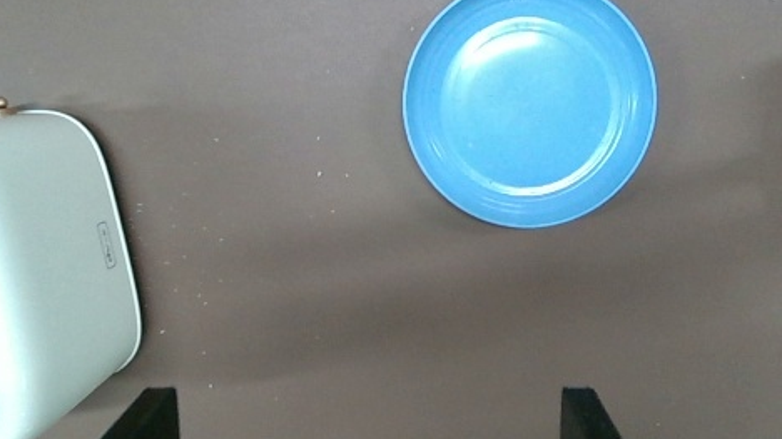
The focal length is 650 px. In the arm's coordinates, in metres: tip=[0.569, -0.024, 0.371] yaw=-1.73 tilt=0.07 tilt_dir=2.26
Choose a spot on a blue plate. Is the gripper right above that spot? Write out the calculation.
Blue plate: at (532, 80)
Spot straight below the gripper: (422, 170)
Offset right in the picture ≈ 0.089 m
Offset up in the picture ≈ 0.069 m
Picture right, in the arm's axes = (cos(yaw), sin(yaw)) = (cos(-1.73), sin(-1.73)) = (-0.159, -0.987)
Picture up, in the arm's axes = (-sin(yaw), cos(yaw)) = (0.987, -0.159)
Move = offset right * picture right + offset up * picture up = 0.089 * (-0.159, -0.987) + 0.069 * (0.987, -0.159) = (0.054, -0.099) m
Target = tip + move = (0.569, -0.024) + (0.054, -0.099) = (0.623, -0.123) m
Distance to move = sqrt(0.054^2 + (-0.099)^2) = 0.113 m
Lined up (within 0.02 m)? 0.113 >= 0.02, so no
